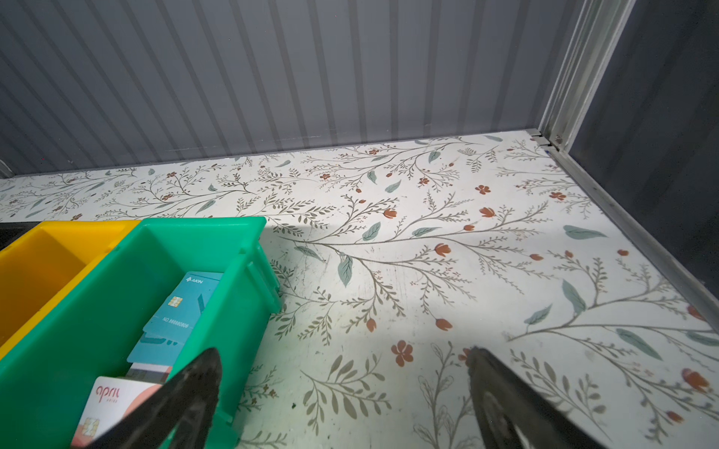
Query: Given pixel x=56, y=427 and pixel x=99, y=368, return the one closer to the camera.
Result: pixel x=56, y=427
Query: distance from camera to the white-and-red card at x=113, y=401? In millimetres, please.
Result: 166
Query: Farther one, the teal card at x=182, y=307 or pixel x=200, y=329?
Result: teal card at x=182, y=307
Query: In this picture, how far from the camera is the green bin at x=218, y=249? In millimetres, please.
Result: 221
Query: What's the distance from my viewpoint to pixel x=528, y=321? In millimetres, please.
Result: 192
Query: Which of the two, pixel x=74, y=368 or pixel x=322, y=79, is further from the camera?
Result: pixel x=322, y=79
